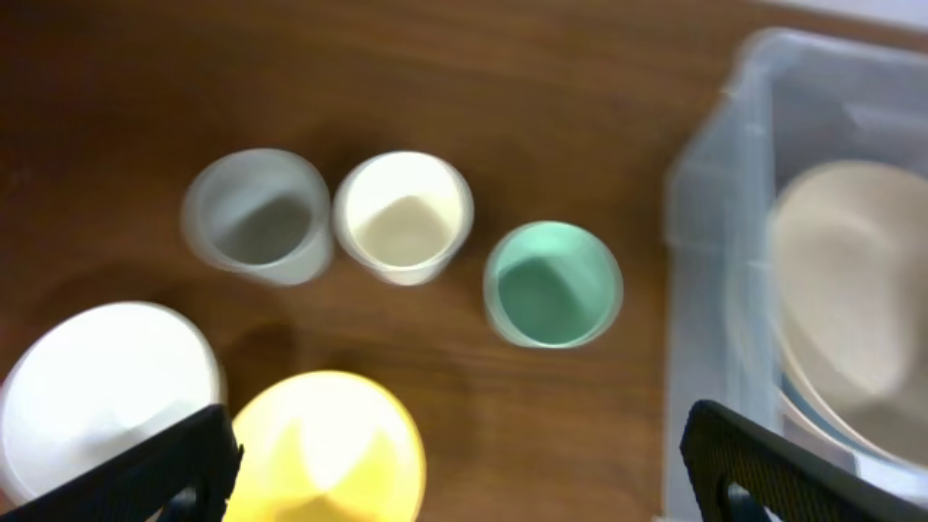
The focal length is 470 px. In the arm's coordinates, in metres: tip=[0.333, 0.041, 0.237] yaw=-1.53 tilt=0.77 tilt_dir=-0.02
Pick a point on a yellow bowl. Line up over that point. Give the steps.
Yellow bowl: at (334, 463)
Going straight down, the gripper lands at: (440, 417)
Error right in the picture: about -0.070 m
Error up in the picture: about -0.031 m
Picture right, in the arm's axes = (cos(yaw), sin(yaw)) = (cos(-1.53), sin(-1.53)) = (0.041, -0.999)
Picture up, in the arm's axes = (-sin(yaw), cos(yaw)) = (0.999, 0.041)
Move = error right * picture right + error up * picture up = -0.070 * (0.041, -0.999) + (-0.031) * (0.999, 0.041) = (-0.034, 0.069) m
Goal = tip + move = (0.333, 0.041) + (-0.034, 0.069) = (0.299, 0.110) m
Length of the move = sqrt((-0.034)^2 + 0.069^2) = 0.077 m
Lined up already (within 0.02 m)? 0.077 >= 0.02, so no
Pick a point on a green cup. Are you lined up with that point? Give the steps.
Green cup: at (553, 277)
Going straight down, the gripper lands at: (440, 417)
Error right in the picture: about 0.080 m
Error up in the picture: about 0.100 m
Picture right, in the arm's axes = (cos(yaw), sin(yaw)) = (cos(-1.53), sin(-1.53)) = (0.041, -0.999)
Picture up, in the arm's axes = (-sin(yaw), cos(yaw)) = (0.999, 0.041)
Move = error right * picture right + error up * picture up = 0.080 * (0.041, -0.999) + 0.100 * (0.999, 0.041) = (0.103, -0.076) m
Goal = tip + move = (0.333, 0.041) + (0.103, -0.076) = (0.436, -0.035) m
Length of the move = sqrt(0.103^2 + (-0.076)^2) = 0.128 m
Lined up (within 0.02 m)? 0.128 >= 0.02, so no
